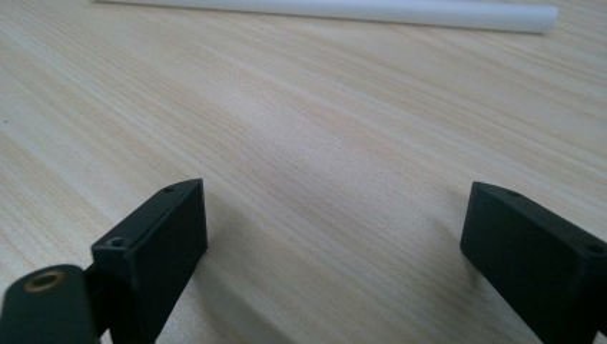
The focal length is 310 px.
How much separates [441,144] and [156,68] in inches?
4.97

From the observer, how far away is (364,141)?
0.12 metres

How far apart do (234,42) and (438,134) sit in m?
0.10

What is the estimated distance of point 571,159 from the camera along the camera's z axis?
0.384ft

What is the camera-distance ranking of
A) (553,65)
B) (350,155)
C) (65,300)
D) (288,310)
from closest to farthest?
(65,300) → (288,310) → (350,155) → (553,65)

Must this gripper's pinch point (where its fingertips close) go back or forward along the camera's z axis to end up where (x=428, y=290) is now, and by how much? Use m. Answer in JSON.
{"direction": "back", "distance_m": 0.018}

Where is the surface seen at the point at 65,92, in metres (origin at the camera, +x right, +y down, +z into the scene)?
(-0.102, -0.034, 0.132)

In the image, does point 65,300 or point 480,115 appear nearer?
point 65,300

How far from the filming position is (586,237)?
2.37 inches

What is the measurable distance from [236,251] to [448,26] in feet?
0.48

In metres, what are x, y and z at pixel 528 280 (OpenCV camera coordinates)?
(0.049, 0.023, 0.067)

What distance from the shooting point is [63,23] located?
154 mm

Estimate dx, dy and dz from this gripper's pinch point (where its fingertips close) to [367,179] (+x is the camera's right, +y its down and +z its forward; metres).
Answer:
(0.014, -0.004, 0.000)

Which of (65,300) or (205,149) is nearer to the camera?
(65,300)

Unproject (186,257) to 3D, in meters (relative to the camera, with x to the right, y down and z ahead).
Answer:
(-0.027, 0.020, 0.072)

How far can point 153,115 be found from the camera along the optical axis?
0.13 m

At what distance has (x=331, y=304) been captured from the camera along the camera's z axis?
0.09m

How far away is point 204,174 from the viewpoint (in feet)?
0.37

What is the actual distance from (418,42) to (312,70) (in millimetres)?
55

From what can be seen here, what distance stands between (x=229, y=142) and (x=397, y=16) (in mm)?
105

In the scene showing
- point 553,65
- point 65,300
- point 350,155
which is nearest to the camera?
point 65,300

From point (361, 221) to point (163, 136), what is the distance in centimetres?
8.2

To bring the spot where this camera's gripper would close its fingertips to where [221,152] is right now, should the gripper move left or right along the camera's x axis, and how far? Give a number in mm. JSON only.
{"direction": "left", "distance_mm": 40}

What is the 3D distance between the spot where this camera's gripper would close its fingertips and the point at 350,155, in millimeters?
16

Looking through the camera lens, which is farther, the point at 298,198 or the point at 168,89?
the point at 168,89

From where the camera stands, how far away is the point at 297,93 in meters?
0.13

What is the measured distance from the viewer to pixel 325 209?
0.11 metres
